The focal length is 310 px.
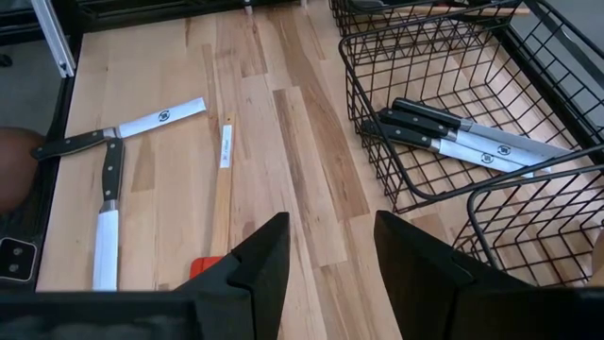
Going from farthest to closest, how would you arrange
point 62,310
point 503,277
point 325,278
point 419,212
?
1. point 419,212
2. point 325,278
3. point 503,277
4. point 62,310

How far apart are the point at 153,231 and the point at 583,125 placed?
0.596 meters

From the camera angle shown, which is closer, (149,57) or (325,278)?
(325,278)

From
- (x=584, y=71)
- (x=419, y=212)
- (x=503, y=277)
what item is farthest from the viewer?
(x=584, y=71)

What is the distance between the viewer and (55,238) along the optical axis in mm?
375

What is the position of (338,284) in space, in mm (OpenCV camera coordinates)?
(34, 130, 347)

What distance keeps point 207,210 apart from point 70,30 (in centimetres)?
45.0

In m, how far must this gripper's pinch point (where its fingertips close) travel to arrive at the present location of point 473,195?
0.203

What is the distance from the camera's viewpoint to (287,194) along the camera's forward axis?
40.1 centimetres

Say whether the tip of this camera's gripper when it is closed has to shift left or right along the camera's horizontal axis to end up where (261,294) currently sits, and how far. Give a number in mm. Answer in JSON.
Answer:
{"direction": "left", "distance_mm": 20}

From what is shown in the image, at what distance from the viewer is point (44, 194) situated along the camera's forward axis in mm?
404

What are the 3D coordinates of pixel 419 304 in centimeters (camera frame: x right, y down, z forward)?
(2.7, 3.2, 7.4)

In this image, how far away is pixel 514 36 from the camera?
510 mm

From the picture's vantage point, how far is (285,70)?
506mm

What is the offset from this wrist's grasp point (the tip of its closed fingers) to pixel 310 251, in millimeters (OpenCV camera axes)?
(-7, 78, 256)

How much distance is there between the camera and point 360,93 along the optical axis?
1.078 feet

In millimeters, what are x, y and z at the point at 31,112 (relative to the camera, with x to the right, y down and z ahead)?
(-431, -90, 473)

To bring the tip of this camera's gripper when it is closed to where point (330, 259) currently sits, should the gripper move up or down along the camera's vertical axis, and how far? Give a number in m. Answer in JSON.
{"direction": "down", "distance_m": 0.086}

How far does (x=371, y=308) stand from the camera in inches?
13.17

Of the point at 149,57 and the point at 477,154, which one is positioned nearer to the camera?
the point at 477,154

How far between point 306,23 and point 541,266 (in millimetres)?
516

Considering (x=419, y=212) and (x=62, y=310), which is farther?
(x=419, y=212)

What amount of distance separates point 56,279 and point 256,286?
420 mm

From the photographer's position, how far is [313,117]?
1.507ft

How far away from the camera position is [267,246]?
0.252 feet

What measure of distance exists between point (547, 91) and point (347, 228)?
0.379 metres

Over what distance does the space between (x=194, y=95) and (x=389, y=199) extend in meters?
0.335
